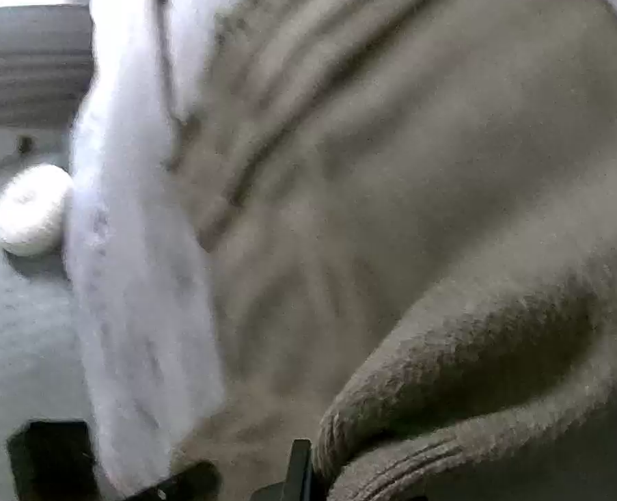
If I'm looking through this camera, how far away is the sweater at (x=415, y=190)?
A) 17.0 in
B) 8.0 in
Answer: B
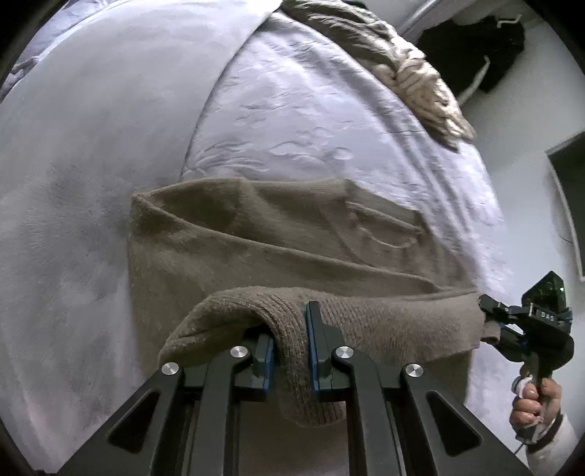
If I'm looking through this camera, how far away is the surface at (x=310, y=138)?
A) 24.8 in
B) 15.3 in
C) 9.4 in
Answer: C
